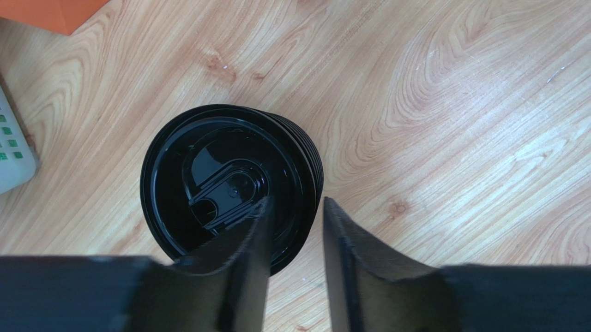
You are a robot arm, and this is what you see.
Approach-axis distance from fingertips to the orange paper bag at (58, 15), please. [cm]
Roughly 14.1 cm ahead of the tips.
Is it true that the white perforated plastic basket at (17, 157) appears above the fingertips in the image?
Yes.
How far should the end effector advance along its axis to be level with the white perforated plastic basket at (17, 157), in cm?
It's 7.9 cm.
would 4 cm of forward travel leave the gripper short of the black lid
No.
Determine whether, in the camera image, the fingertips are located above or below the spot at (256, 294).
The fingertips appear above the spot at (256, 294) in the camera image.
